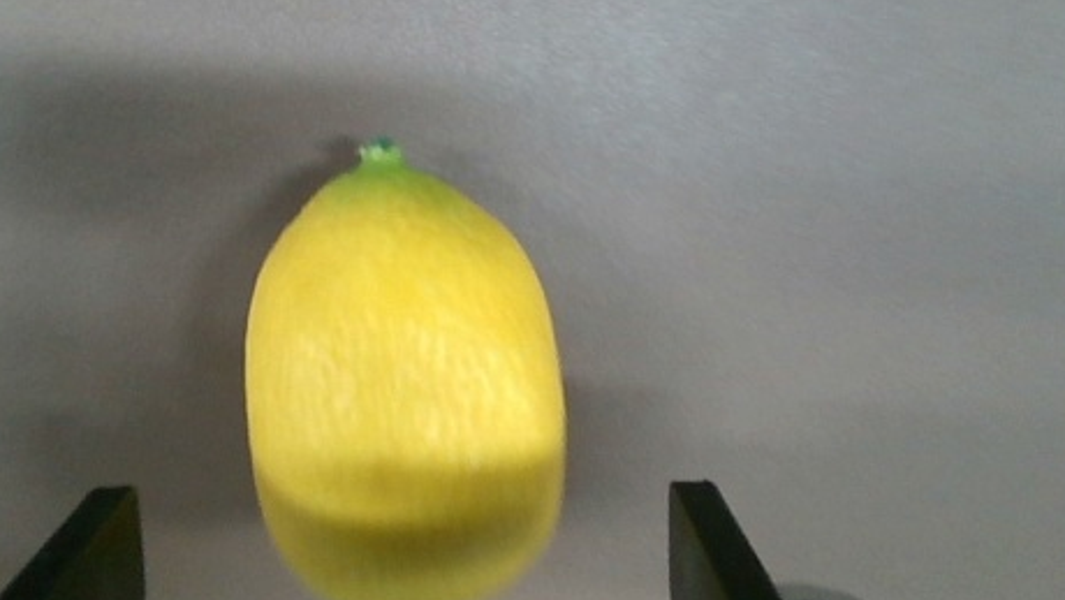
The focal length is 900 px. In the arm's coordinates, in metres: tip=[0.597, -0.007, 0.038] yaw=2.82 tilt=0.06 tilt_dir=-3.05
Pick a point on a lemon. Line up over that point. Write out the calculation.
Lemon: pixel (401, 353)
Where the gripper would land: (407, 496)
Error right in the picture ≈ 0.000 m
Error up in the picture ≈ 0.033 m
Picture right, in the arm's axes = (cos(yaw), sin(yaw)) = (cos(2.82), sin(2.82)) = (-0.949, 0.316)
Picture up, in the arm's axes = (-sin(yaw), cos(yaw)) = (-0.316, -0.949)
Move = error right × picture right + error up × picture up = 0.000 × (-0.949, 0.316) + 0.033 × (-0.316, -0.949) = (-0.010, -0.031) m
New position = tip + move = (0.597, -0.007) + (-0.010, -0.031) = (0.587, -0.038) m
Length of the move = √((-0.010)² + (-0.031)²) = 0.033 m
Lined up before the move (within 0.02 m)? 0.033 ≥ 0.02, so no
